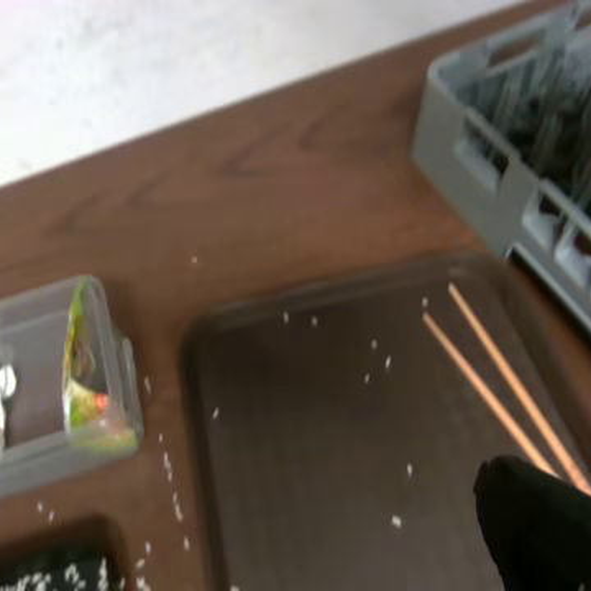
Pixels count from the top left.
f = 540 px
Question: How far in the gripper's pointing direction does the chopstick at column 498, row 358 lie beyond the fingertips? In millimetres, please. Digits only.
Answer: 295

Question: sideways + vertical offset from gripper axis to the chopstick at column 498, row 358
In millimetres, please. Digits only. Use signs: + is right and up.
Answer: +220, -164

